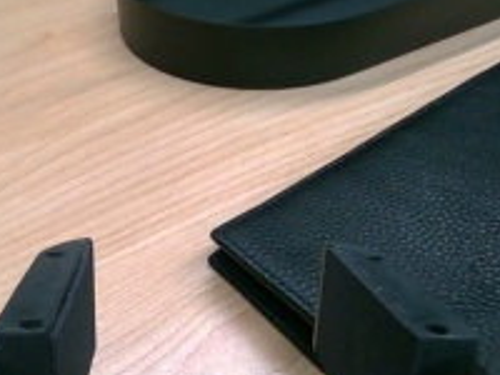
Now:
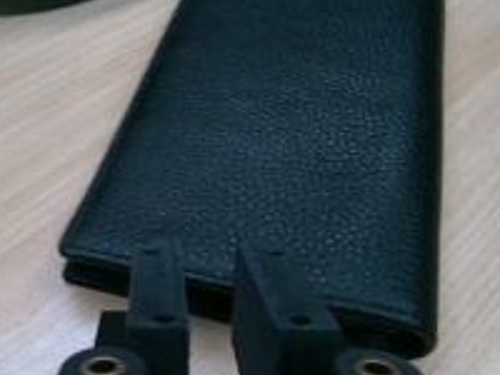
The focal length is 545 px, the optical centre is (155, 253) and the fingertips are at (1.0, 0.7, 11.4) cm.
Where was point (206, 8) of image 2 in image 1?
[457, 111]
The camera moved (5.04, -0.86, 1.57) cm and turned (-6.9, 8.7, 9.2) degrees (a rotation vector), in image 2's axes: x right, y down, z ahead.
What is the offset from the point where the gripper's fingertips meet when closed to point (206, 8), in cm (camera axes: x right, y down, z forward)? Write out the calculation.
In image 1: (457, 111)
Lens distortion: small
Corrected for the turn = (457, 111) rotated by (6.9, -8.7, -9.2) degrees = (337, 11)
Shift in x = 337 - 206 = 131 px
Pixels from centre = 337 - 155 = 182 px
Depth = (focal length × move right - pixels from centre × move ahead) / shift = (545 × 5.04 - 182 × 1.57) / 131 = (2746.8 - 285.74) / 131 = 2461.06 / 131 = 18.8 cm
Right of the camera = (x - centre x) × depth / focal length = (206 - 155) × 18.8 / 545 = 1.8 cm
Down from the camera = (y - centre y) × depth / focal length = (8 - 253) × 18.8 / 545 = -8.5 cm
From the fingertips = (right, down, depth) - fingertips = (1.8, -8.5, 18.8) - (1.0, 0.7, 11.4) = (0.8, -9.2, 7.4) cm
If I closed now, would that point be between the fingertips? no
